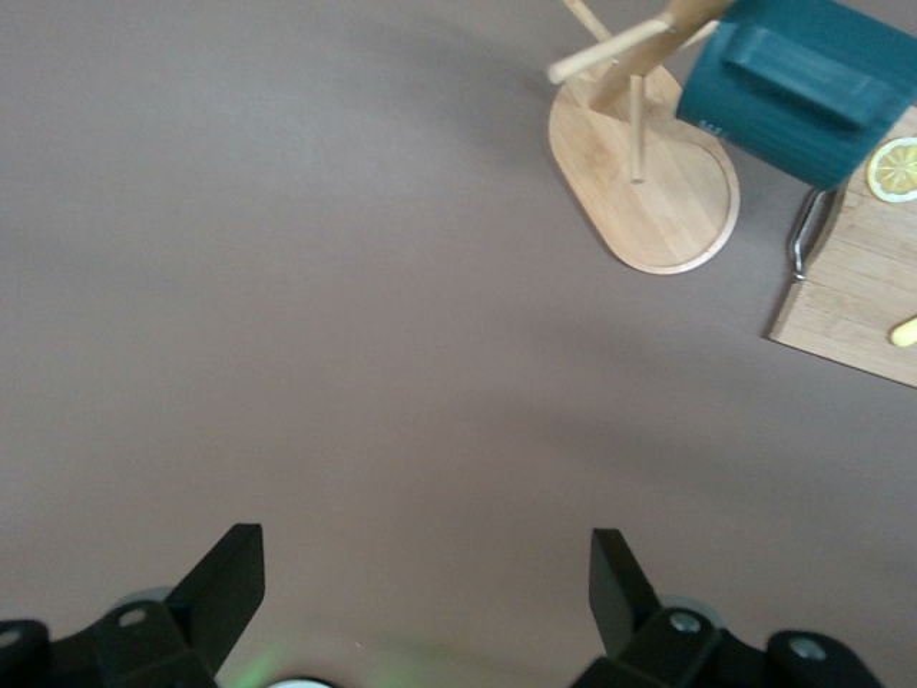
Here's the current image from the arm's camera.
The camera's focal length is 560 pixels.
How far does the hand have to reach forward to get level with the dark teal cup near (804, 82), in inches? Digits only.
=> 4.5
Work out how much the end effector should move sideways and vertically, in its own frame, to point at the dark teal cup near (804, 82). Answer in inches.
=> right 6.8, up 7.1
